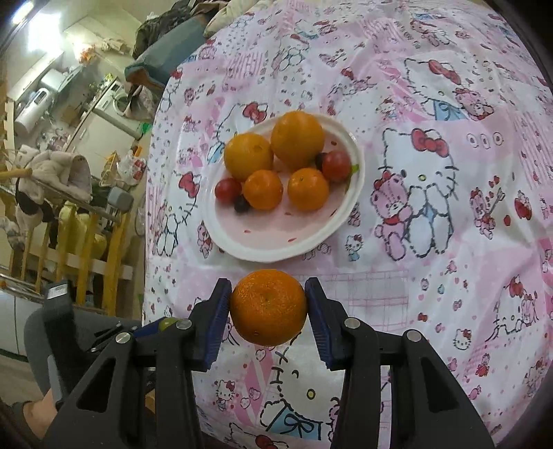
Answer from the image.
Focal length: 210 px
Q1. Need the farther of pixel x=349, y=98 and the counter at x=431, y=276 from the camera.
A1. The farther one is pixel x=349, y=98.

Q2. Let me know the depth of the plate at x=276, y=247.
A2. 8.1in, roughly.

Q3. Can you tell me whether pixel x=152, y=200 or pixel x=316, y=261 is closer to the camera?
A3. The nearer one is pixel x=316, y=261.

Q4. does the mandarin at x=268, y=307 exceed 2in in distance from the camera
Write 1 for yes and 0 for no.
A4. 1

